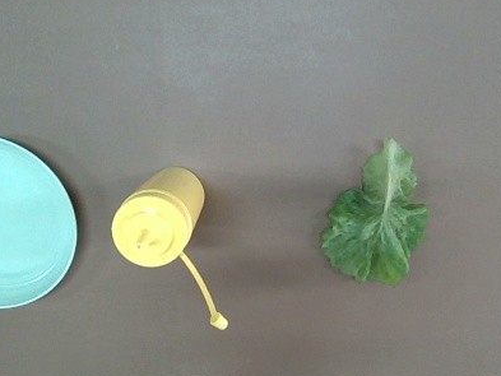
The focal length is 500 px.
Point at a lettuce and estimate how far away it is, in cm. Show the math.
Position in the image: (375, 231)
Edges: (354, 277), (407, 152)
Size in the image = sqrt((407 - 354)**2 + (277 - 152)**2) = 136 px
Real size ~ 15.9 cm
Distance = focal length * real size / size in the image = 500 * 15.9 / 136 = 58.5 cm
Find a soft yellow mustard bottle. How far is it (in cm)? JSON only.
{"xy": [157, 218], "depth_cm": 39.8}
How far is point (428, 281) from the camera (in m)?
0.609
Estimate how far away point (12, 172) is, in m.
0.544
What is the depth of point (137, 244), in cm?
38.7
